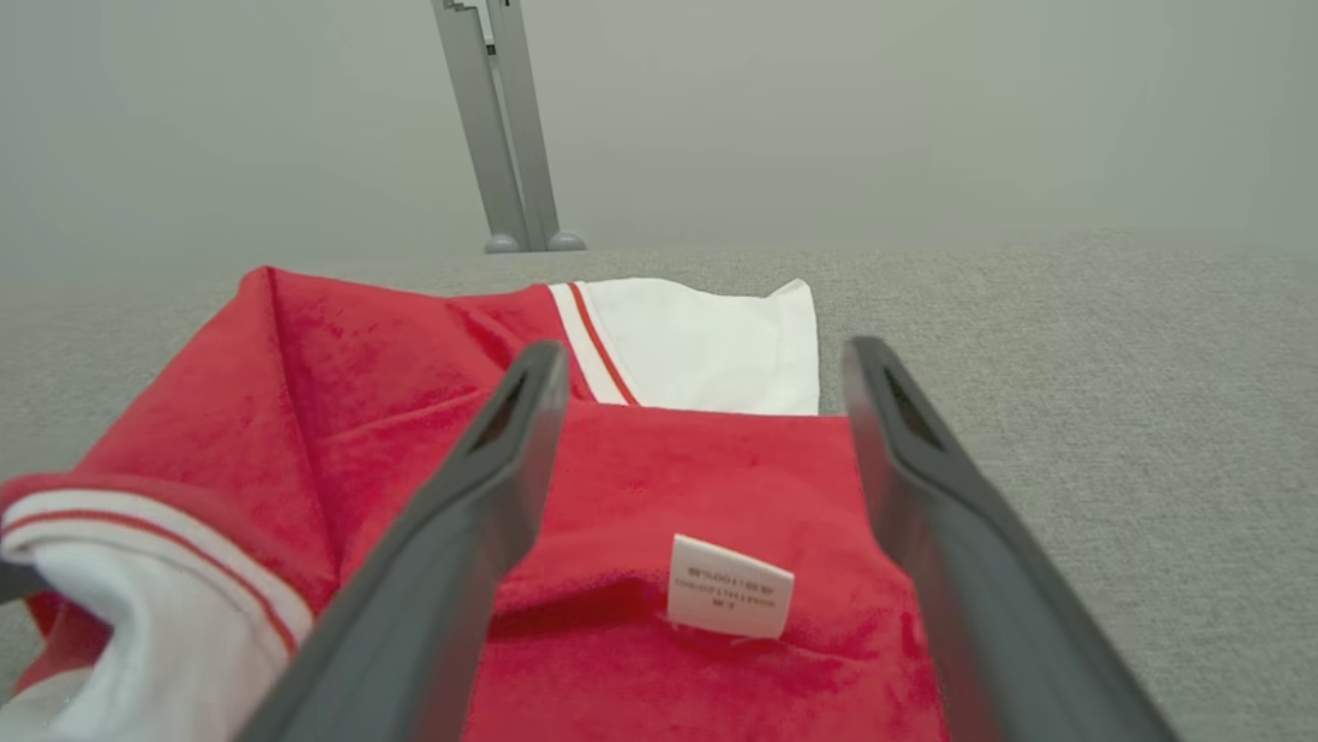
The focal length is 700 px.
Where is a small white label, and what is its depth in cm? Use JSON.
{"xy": [731, 587], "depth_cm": 15.2}
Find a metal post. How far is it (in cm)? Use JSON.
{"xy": [482, 26], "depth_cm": 65.4}
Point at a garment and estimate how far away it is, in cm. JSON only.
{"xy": [680, 475], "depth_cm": 21.4}
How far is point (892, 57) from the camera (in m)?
0.654
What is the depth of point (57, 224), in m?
0.774
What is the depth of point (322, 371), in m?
0.242
